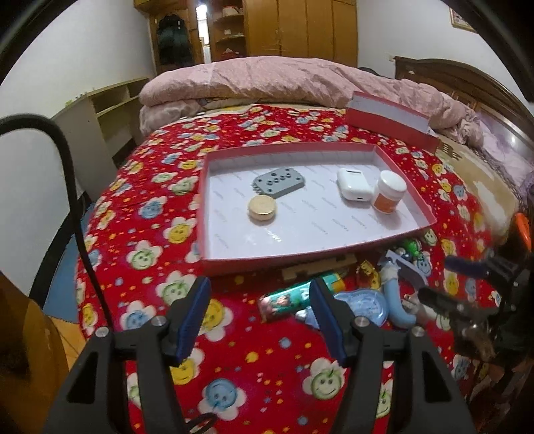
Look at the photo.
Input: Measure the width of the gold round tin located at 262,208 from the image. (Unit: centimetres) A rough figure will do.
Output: approx. 3 centimetres
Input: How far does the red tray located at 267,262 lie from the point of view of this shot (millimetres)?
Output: approx. 173 millimetres
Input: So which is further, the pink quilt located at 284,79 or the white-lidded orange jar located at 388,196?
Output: the pink quilt
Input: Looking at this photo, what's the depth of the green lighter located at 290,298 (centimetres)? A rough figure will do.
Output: approx. 17 centimetres
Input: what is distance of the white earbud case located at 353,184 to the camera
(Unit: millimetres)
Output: approx. 234 millimetres
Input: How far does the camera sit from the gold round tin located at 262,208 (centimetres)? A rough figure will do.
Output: approx. 22 centimetres
